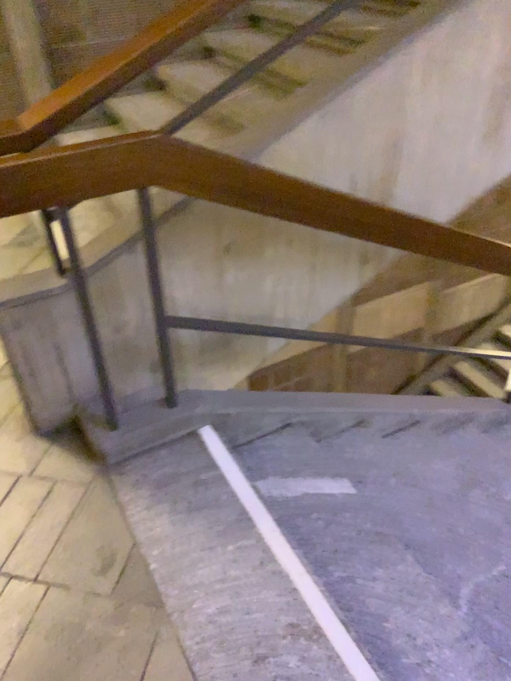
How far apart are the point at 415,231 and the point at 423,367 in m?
0.77

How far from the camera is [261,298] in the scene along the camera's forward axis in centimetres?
199

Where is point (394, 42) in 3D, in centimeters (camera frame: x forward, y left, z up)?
(175, -43, 90)

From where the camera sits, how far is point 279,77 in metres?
2.88

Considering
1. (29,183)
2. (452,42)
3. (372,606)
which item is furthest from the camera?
(452,42)

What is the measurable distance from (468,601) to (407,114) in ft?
5.02

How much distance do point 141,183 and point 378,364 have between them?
1.37 metres

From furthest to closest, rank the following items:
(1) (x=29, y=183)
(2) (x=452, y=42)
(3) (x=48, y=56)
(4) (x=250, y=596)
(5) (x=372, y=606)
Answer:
1. (3) (x=48, y=56)
2. (2) (x=452, y=42)
3. (5) (x=372, y=606)
4. (4) (x=250, y=596)
5. (1) (x=29, y=183)

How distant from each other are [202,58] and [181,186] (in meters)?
2.18

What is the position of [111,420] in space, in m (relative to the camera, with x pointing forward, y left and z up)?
(1.81, 0.45, -0.28)

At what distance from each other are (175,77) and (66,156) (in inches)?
88.5

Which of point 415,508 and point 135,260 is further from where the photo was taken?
point 415,508

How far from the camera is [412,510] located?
1961mm

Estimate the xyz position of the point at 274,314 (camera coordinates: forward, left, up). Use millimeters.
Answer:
(2053, -71, 70)

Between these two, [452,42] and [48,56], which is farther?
[48,56]

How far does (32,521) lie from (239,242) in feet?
3.36

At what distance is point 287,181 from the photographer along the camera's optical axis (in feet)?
5.17

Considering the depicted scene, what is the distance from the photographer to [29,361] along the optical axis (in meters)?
1.68

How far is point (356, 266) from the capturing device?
2.15 m

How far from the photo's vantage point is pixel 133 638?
1.31m

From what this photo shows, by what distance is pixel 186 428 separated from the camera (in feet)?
6.01

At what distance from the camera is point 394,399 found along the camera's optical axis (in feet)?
8.03

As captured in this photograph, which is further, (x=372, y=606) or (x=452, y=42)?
(x=452, y=42)
